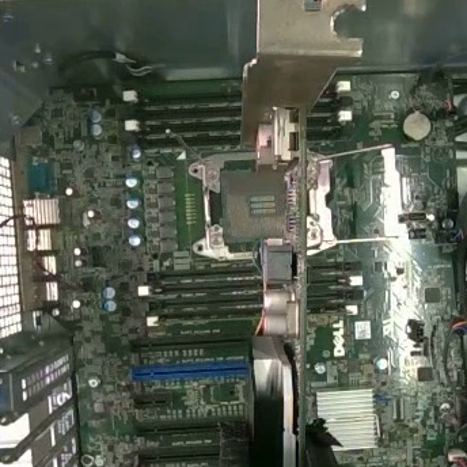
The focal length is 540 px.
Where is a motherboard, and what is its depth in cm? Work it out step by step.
Position in the image: (158, 254)
Endpoints: (33, 291), (451, 277)
Size in the image = √((451 − 33)² + (291 − 277)²) = 418 px
Physical size ≈ 29.8 cm
Depth = focal length × physical size / size in the image = 540 × 29.8 / 418 = 38.5 cm
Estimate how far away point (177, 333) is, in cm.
38.6
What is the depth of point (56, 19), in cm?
25.8
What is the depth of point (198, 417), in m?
0.389
